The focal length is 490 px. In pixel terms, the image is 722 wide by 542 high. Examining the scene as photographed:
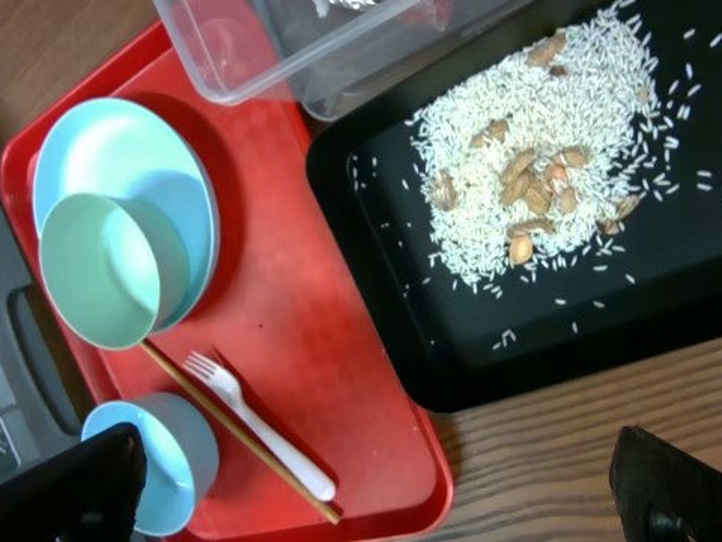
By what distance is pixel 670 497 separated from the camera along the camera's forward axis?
0.246ft

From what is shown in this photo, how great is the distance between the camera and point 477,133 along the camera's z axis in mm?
285

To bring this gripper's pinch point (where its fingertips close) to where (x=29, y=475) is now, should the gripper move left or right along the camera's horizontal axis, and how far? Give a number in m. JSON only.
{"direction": "left", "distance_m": 0.051}

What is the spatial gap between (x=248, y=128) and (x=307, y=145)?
0.051 meters

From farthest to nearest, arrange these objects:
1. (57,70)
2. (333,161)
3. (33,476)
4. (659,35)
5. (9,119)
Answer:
1. (9,119)
2. (57,70)
3. (333,161)
4. (659,35)
5. (33,476)

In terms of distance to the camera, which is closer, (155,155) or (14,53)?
(155,155)

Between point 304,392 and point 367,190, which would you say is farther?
point 304,392

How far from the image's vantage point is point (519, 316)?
0.301 meters

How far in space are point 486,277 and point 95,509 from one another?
0.838ft

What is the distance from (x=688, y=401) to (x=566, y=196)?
5.49 inches

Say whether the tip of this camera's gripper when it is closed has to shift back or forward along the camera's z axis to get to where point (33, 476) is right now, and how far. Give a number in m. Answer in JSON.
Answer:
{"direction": "back", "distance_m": 0.024}

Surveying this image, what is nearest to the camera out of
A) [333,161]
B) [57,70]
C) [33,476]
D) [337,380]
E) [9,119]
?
[33,476]

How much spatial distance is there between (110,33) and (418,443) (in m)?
0.385

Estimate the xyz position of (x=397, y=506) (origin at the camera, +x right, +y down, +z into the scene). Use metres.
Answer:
(0.028, 0.177, 0.365)

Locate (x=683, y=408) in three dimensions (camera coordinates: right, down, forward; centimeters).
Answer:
(18.9, 8.1, 27.7)

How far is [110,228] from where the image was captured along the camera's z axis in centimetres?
40.5

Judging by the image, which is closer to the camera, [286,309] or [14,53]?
[286,309]

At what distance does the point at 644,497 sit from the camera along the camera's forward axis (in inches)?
3.23

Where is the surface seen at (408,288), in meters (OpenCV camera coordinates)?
(0.032, 0.011, 0.325)

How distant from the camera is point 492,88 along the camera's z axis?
0.277 m

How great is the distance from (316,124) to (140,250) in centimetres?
18.6

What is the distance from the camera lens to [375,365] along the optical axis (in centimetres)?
34.7

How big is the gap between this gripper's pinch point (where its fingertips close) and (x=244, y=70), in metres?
0.223

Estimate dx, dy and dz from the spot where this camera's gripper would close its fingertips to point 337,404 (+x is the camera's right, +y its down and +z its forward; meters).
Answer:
(-0.020, 0.065, 0.271)

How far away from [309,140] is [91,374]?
0.304 metres

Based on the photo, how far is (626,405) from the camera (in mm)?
289

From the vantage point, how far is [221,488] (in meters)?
0.430
